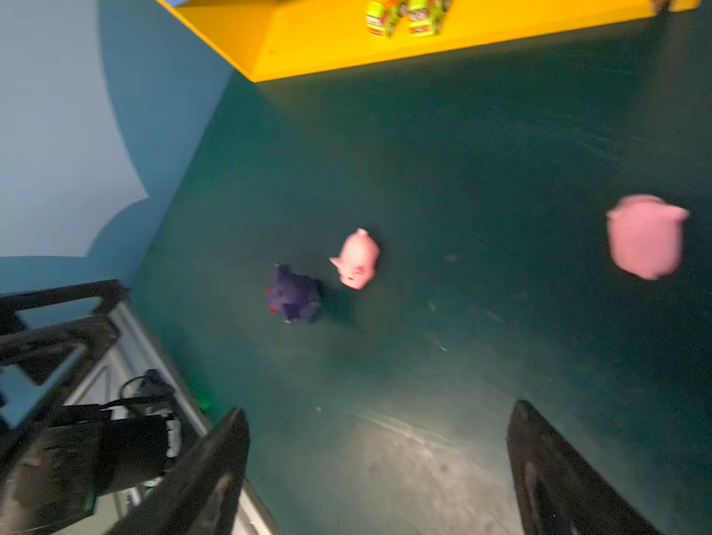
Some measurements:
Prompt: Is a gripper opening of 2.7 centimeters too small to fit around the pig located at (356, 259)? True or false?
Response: true

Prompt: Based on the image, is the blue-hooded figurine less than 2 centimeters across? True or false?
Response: false

